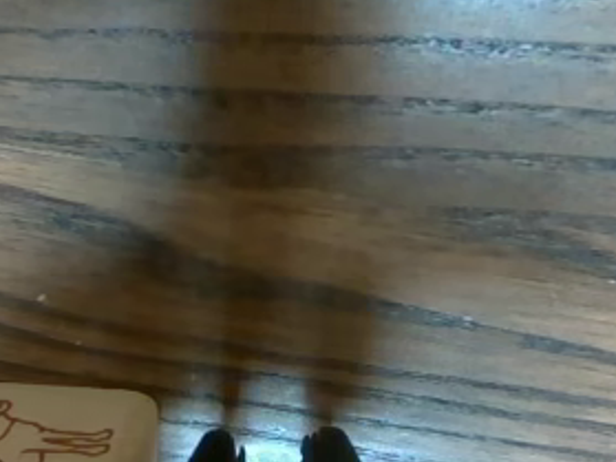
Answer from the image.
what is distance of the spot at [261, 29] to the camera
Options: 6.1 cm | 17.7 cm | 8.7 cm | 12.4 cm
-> 8.7 cm
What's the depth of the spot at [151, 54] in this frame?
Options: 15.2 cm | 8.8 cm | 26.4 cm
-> 8.8 cm
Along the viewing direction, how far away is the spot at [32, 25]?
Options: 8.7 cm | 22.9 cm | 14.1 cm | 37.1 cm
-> 8.7 cm
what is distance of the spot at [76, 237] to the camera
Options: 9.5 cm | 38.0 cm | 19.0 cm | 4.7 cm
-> 9.5 cm
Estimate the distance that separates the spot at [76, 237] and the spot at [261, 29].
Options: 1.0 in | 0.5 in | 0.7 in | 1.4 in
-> 1.4 in
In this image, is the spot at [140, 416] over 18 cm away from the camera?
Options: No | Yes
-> No
